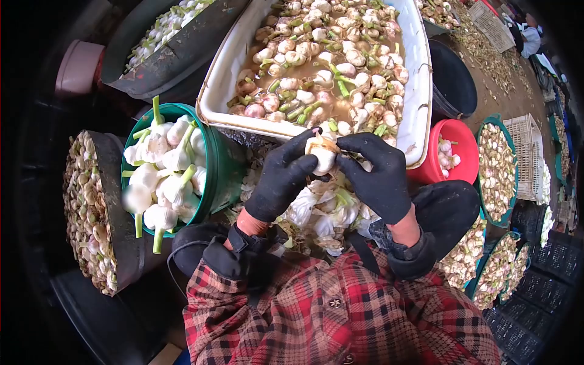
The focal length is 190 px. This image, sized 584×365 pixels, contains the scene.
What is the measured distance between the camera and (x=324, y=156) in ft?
0.76

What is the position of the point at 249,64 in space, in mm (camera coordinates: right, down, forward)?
(-154, -340, 417)

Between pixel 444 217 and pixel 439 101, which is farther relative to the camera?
pixel 439 101

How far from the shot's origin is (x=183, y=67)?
320 millimetres

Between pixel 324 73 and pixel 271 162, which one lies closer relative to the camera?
pixel 271 162

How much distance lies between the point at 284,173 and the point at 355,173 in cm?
8.8

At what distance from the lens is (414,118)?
349 millimetres

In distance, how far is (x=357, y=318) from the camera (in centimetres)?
18.1

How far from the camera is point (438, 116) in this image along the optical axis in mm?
470

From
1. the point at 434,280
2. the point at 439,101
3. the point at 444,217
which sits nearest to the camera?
the point at 434,280

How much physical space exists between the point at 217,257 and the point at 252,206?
95mm

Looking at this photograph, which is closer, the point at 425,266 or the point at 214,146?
the point at 425,266

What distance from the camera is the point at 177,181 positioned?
0.29 metres

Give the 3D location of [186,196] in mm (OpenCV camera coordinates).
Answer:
(-235, 16, 316)

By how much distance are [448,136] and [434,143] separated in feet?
0.73

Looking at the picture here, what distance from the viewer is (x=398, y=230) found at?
0.23 metres

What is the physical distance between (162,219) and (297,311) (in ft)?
0.98

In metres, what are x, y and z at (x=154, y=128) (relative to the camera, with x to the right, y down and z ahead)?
(-0.327, -0.131, 0.294)

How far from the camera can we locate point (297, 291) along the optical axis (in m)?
0.25

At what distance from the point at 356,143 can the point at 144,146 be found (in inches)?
14.79

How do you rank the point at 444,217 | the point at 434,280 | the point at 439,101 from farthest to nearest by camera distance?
1. the point at 439,101
2. the point at 444,217
3. the point at 434,280

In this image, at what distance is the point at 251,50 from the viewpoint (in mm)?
410

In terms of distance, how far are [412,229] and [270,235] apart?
0.22m
